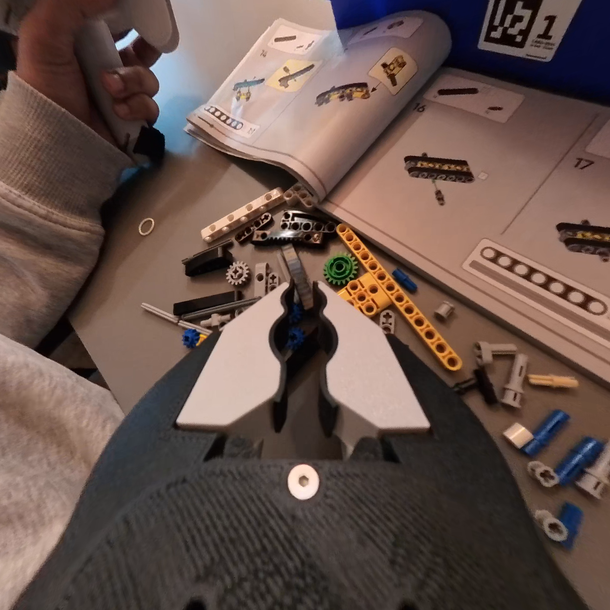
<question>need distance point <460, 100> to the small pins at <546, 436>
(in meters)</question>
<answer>Around 0.189 m.</answer>
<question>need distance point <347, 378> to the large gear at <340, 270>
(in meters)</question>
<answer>Around 0.092 m.</answer>
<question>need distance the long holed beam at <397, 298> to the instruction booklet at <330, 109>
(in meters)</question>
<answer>Around 0.120 m.</answer>
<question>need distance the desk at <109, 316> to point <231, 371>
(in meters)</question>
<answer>Around 0.192 m.</answer>
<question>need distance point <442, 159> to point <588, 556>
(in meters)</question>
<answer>Around 0.194 m.</answer>
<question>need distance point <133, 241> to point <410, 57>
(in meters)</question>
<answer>Around 0.243 m.</answer>
